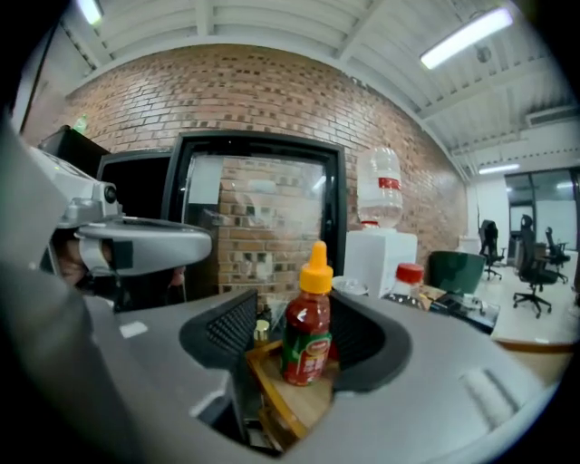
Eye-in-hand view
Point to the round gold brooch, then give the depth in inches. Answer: No round gold brooch visible
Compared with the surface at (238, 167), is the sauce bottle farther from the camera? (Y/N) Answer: N
